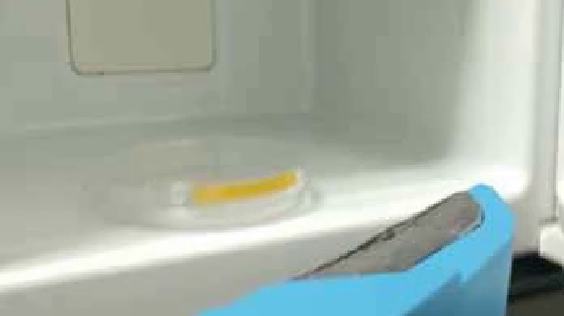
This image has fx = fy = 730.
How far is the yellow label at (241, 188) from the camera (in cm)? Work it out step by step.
Actual size ≈ 4.7 cm
Endpoints: (191, 196), (298, 180)
Apparent size = √((298 − 191)² + (196 − 180)²) = 108 px
Depth = focal length × actual size / apparent size = 730 × 4.7 / 108 = 31.8 cm
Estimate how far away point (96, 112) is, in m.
0.50
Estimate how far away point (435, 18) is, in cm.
42.8
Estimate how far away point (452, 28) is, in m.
0.41
